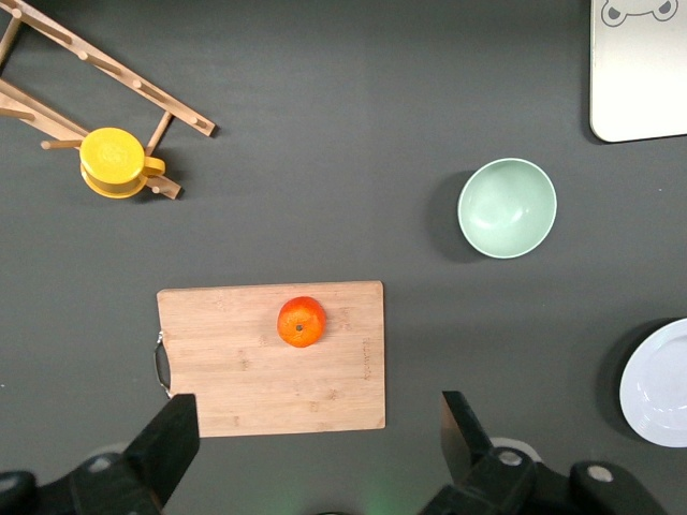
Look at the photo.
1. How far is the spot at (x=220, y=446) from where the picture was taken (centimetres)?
approx. 67.0 cm
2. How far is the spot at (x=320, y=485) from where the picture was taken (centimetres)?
approx. 69.0 cm
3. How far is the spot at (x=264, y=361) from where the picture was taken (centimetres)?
approx. 63.4 cm
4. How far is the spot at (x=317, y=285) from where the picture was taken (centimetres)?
approx. 61.4 cm
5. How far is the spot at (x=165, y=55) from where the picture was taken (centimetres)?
approx. 55.9 cm
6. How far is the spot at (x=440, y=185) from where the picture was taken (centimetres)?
approx. 60.5 cm
